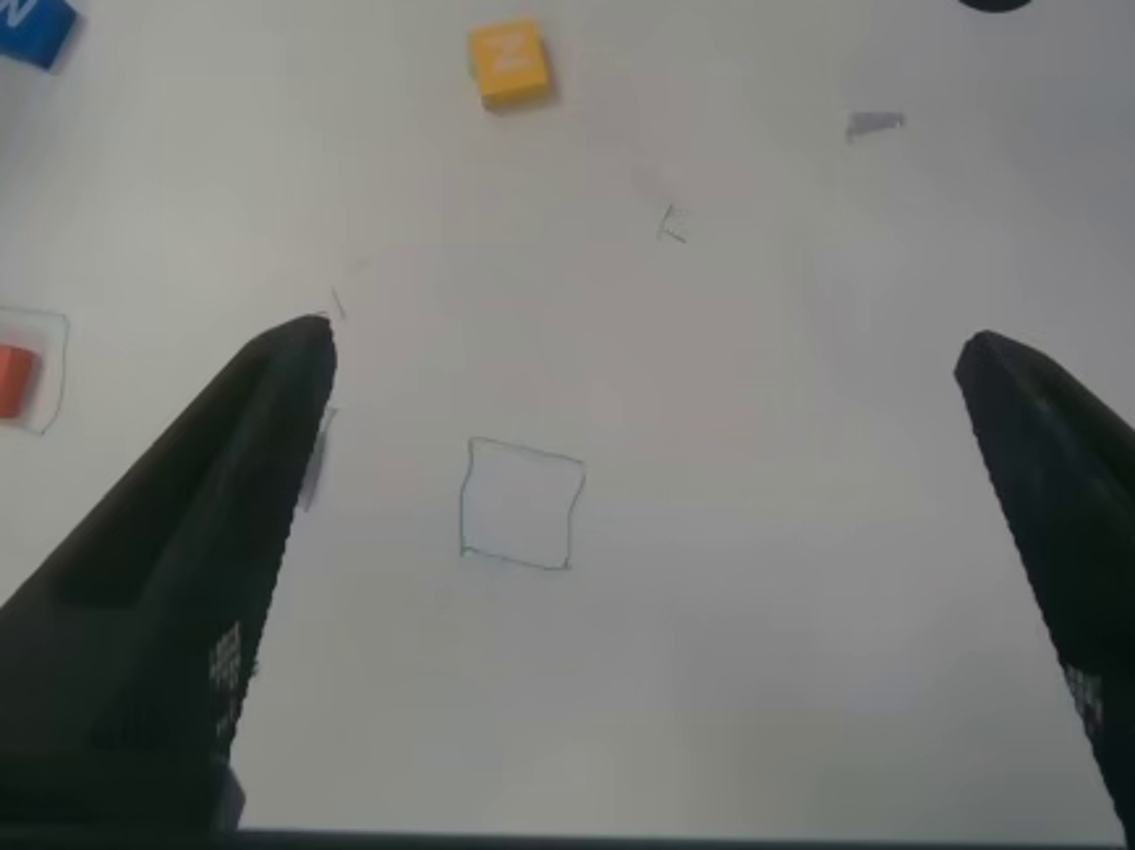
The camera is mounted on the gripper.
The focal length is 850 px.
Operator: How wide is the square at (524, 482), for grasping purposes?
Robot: ~4.8 centimeters.
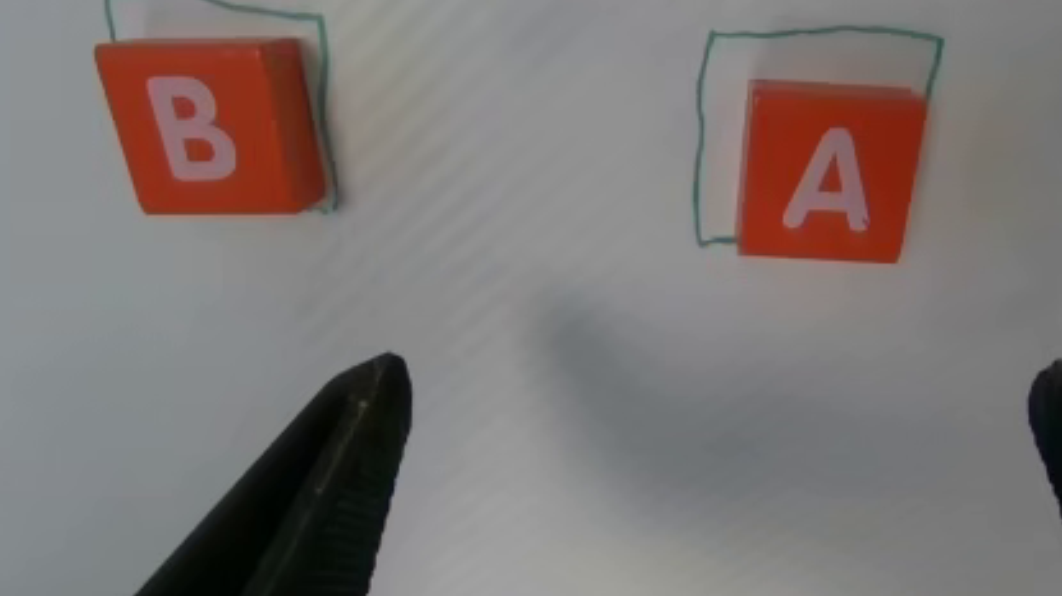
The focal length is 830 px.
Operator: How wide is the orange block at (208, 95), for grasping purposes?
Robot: ~3.3 centimeters.
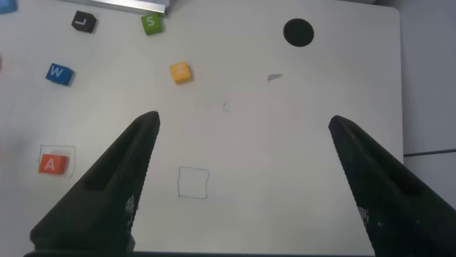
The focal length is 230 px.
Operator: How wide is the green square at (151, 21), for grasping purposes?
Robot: ~3.1 centimeters.
